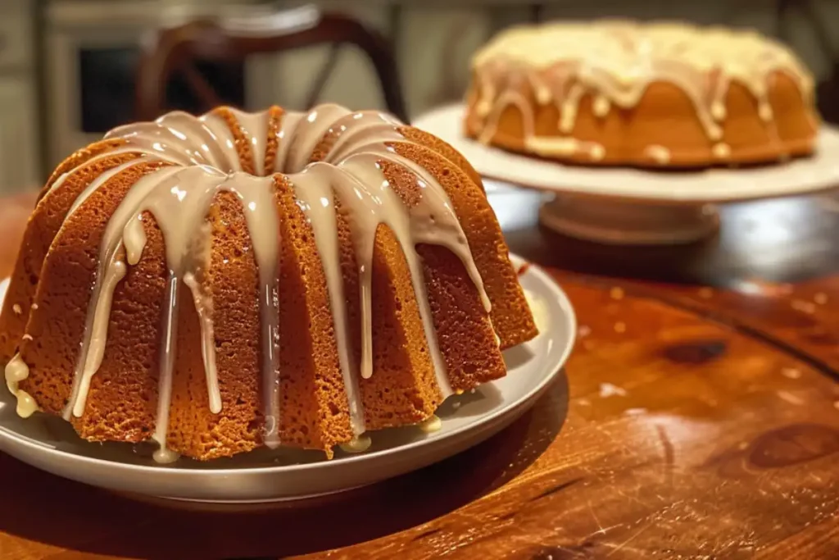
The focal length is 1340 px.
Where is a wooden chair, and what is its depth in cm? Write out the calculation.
Pixel: (253, 42)
Edge pixels: (140, 62), (389, 44)
Size in pixels = √((389 - 140)² + (62 - 44)²) = 250 px
Actual size ≈ 41.0 cm
Distance = focal length · actual size / size in pixels = 1340 · 41.0 / 250 = 219.8 cm
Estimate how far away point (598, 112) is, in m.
1.837
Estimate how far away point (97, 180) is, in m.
1.212
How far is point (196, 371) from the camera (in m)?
1.167
